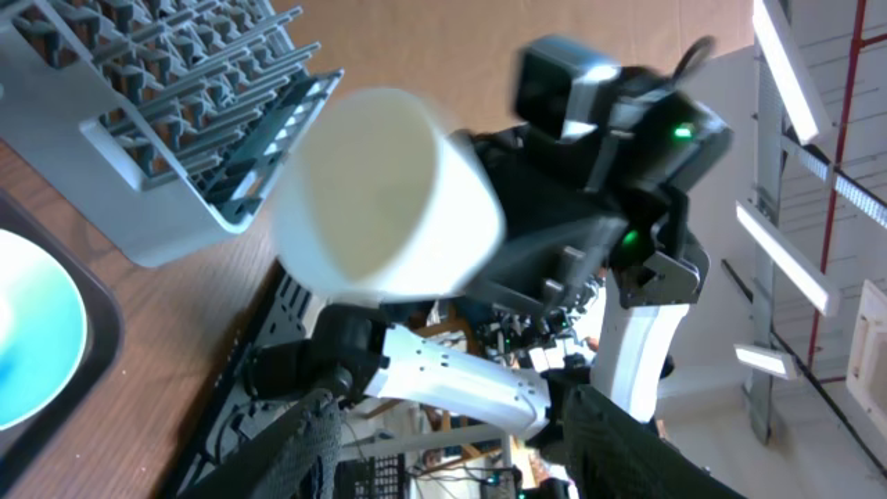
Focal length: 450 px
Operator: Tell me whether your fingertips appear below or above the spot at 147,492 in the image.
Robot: above
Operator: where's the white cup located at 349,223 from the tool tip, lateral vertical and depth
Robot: left by 31 millimetres, up by 15 millimetres and forward by 66 millimetres
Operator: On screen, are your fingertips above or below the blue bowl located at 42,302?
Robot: below
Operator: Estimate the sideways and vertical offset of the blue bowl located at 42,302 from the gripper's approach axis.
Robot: left by 268 millimetres and down by 89 millimetres
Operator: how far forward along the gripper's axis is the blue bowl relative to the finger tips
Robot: approximately 178 millimetres
